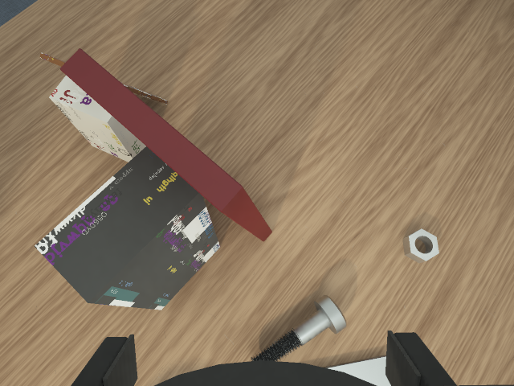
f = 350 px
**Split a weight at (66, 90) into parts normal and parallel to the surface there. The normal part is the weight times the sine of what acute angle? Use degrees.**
90°.

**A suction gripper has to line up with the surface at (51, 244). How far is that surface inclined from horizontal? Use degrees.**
0°.

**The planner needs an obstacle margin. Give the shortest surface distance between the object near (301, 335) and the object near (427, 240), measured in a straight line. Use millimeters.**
108 millimetres.

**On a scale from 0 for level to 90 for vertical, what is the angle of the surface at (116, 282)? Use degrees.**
90°.

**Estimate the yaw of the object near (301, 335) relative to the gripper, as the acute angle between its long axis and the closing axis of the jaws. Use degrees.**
31°.

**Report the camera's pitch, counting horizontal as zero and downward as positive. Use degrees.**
71°.

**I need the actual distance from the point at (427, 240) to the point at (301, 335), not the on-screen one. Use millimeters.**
183 millimetres.

